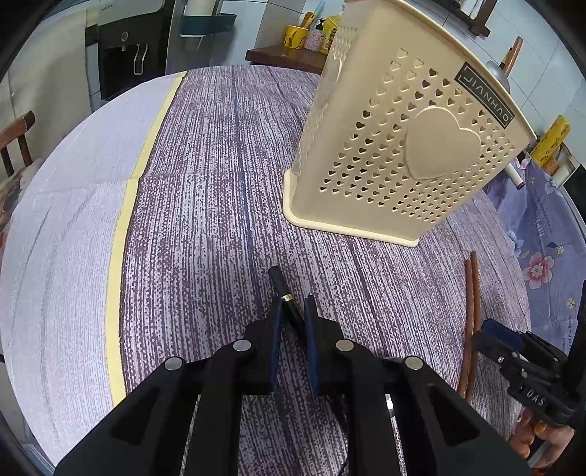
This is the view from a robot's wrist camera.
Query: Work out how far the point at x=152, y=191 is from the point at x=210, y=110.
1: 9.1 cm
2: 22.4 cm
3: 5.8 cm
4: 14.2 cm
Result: 4
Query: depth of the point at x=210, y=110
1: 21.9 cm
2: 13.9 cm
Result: 1
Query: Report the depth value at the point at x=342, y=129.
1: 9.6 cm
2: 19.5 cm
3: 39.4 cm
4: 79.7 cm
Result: 1
